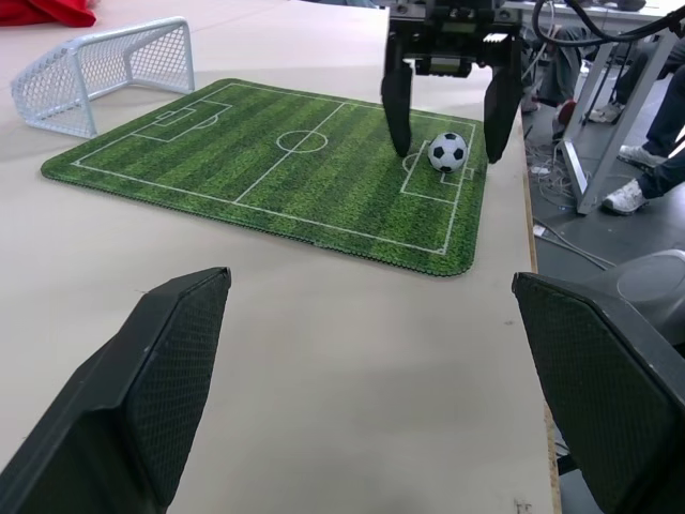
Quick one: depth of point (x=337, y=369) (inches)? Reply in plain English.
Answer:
The distance between the lens and point (x=337, y=369) is 5.4 inches.
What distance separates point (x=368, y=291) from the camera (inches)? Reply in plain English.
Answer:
Point (x=368, y=291) is at a depth of 6.6 inches.
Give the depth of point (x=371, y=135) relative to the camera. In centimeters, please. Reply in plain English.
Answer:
Point (x=371, y=135) has a depth from the camera of 29.1 centimeters.
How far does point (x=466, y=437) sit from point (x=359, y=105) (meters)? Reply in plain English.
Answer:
The Euclidean distance from point (x=359, y=105) to point (x=466, y=437) measures 0.281 meters.
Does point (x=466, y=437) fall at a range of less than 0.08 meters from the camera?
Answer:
no
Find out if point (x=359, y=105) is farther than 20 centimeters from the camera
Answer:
yes
